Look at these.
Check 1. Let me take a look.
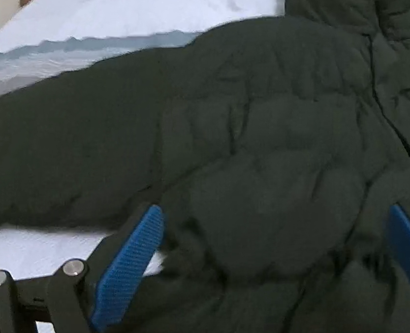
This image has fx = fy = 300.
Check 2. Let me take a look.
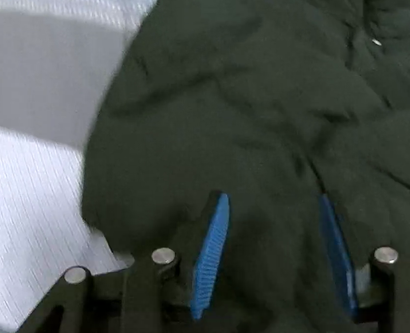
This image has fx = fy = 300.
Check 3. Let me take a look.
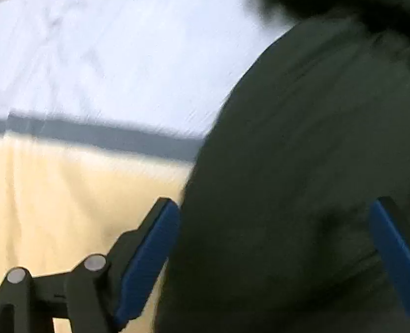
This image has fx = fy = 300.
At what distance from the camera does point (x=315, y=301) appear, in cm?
~15.1 centimetres

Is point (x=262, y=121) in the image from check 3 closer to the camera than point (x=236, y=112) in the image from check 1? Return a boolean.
true

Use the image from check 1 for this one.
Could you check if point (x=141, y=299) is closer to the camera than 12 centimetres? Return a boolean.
false

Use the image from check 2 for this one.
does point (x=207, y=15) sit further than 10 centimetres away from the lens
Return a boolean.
true

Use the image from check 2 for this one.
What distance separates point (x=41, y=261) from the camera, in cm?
~23.5 centimetres

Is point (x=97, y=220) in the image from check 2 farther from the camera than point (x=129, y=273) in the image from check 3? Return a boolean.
true

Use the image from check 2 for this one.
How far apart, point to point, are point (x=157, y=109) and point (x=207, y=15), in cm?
~9.7 centimetres

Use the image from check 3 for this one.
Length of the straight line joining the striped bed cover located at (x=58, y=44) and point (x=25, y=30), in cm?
~8.1 centimetres

